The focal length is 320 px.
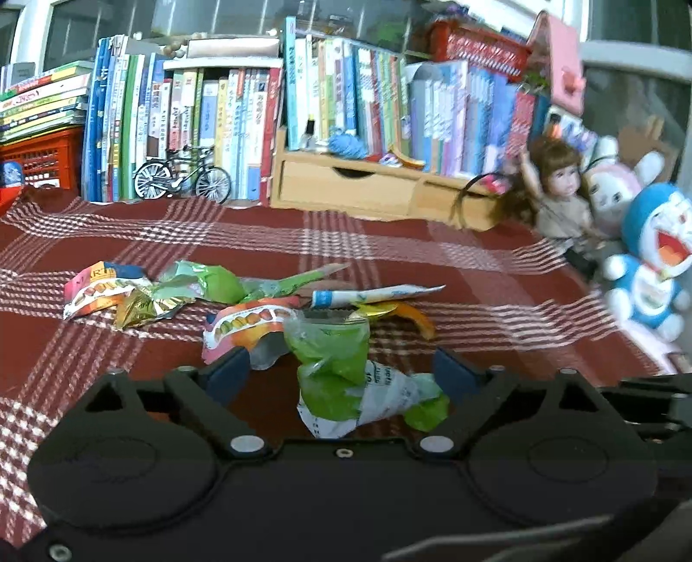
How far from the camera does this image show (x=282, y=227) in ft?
1.42

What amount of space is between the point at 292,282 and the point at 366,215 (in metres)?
0.29

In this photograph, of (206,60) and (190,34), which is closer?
(206,60)

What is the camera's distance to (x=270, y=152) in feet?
1.62

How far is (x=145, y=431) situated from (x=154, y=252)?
31.1cm

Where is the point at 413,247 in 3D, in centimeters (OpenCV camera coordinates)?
(9.5, -3.5, 44.0)

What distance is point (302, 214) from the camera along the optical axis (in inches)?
19.00

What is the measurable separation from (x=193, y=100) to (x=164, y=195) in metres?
0.17

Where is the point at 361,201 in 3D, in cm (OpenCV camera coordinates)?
(3.0, -12.2, 54.5)

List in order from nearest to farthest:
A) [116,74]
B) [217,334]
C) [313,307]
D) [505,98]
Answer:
[217,334]
[313,307]
[116,74]
[505,98]

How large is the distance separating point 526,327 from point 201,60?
1.963 ft

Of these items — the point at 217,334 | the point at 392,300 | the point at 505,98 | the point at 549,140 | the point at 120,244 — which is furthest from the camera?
the point at 505,98

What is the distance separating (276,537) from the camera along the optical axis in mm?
36

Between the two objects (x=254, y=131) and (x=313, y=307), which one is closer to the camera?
(x=313, y=307)

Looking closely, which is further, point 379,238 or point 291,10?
point 291,10

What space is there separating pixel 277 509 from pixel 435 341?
0.24 m

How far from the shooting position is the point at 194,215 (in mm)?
415

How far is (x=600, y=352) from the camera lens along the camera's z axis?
0.902 feet

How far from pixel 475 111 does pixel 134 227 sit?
60.6 centimetres

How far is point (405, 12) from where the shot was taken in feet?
1.99

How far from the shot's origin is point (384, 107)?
1.768ft

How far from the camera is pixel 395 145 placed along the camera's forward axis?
1.869ft

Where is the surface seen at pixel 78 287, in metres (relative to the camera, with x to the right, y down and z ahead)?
(-0.225, 0.013, 0.205)
